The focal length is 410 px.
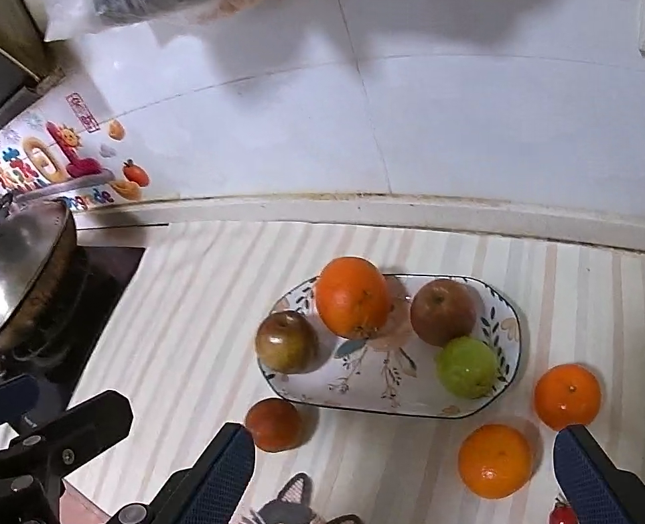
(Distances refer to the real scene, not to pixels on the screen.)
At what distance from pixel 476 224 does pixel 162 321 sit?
1.493ft

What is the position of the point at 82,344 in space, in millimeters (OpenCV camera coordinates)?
(-420, 123, 615)

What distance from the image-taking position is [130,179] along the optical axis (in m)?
0.688

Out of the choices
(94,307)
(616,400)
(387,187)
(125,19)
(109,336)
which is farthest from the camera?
(94,307)

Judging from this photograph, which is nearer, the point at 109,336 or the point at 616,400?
the point at 616,400

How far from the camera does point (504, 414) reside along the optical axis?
0.343 m

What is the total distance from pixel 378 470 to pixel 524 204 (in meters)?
0.337

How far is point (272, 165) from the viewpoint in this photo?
550mm

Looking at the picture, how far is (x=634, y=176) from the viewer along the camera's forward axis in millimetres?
342

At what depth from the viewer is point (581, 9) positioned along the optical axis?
247 millimetres

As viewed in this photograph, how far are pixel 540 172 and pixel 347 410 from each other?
328mm

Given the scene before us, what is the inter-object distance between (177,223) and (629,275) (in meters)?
0.709

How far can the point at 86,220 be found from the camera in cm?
85.9

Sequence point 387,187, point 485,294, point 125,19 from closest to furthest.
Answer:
point 125,19, point 485,294, point 387,187

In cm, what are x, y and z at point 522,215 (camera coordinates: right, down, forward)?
(22.9, -5.9, 44.2)

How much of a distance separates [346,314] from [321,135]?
8.66 inches

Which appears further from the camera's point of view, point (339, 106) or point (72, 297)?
point (72, 297)

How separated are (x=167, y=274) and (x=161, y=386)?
200 mm

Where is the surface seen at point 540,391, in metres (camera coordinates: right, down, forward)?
(0.189, 0.112, 0.314)

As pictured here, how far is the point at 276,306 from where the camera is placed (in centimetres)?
48.1

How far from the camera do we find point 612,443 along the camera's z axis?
0.927 feet

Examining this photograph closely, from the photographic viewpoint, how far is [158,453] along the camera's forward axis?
1.445ft

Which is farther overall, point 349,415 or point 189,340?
point 189,340
